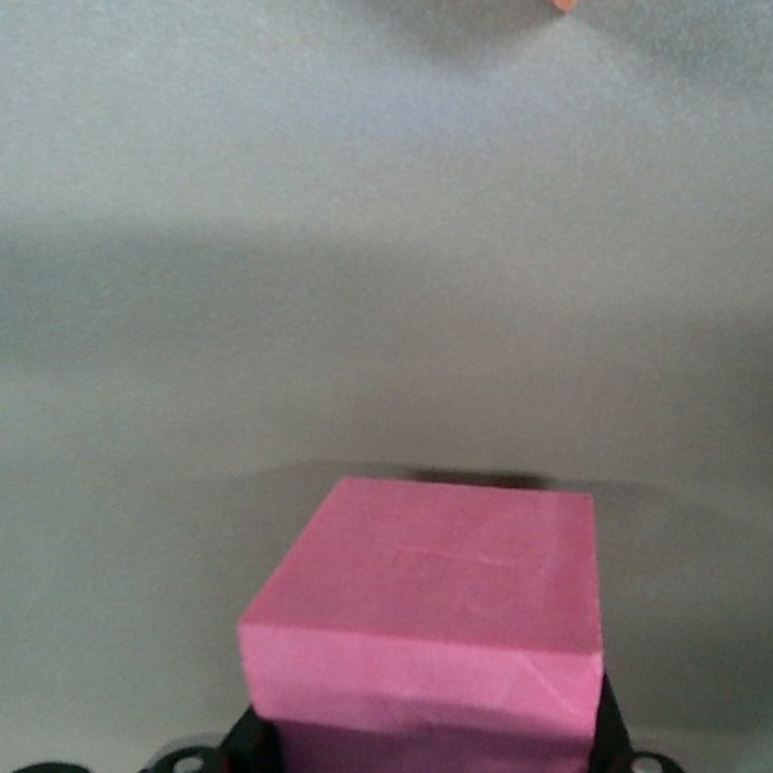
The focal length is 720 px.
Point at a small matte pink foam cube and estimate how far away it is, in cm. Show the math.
Pixel: (420, 637)
Endpoints: (247, 673), (597, 697)
Size in pixels = sqrt((597 - 247)^2 + (697 - 673)^2) = 351 px
Real size ≈ 5.8 cm
Distance from the camera = focal length * real size / size in pixels = 720 * 5.8 / 351 = 11.9 cm
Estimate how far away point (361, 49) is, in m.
0.150
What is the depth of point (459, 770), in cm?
12.2
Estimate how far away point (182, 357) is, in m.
0.180
